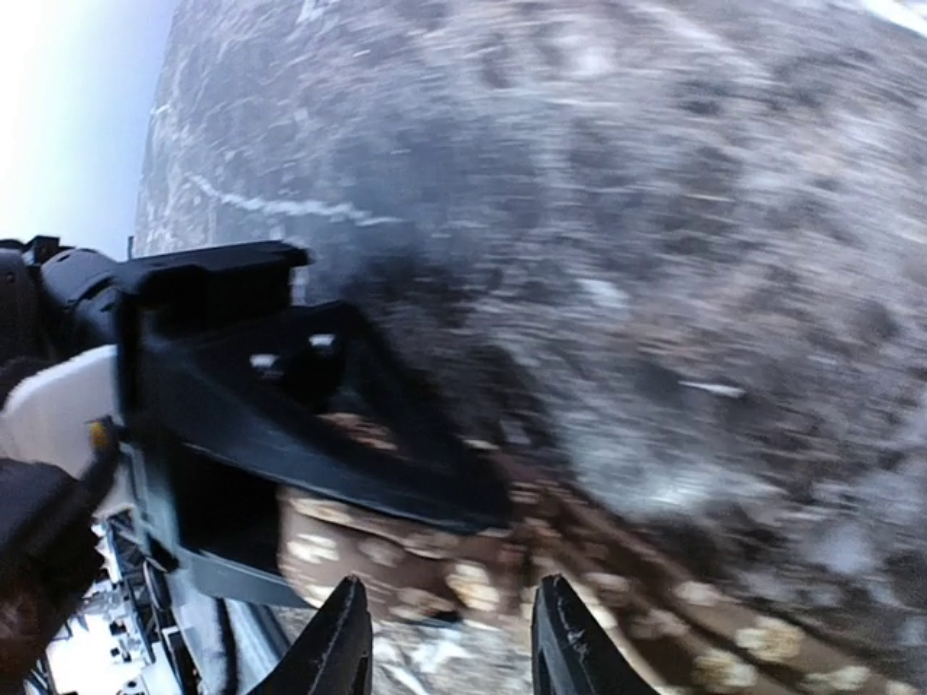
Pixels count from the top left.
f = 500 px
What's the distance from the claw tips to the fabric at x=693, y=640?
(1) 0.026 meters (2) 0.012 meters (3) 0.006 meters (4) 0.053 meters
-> 4
